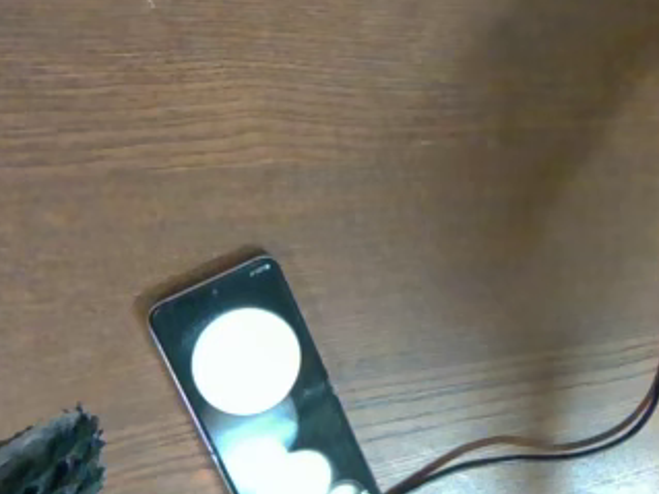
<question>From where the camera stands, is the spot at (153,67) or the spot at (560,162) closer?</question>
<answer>The spot at (153,67)</answer>
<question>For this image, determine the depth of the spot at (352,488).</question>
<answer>15.1 inches</answer>
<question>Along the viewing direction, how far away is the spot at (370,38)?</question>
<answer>14.9 inches</answer>
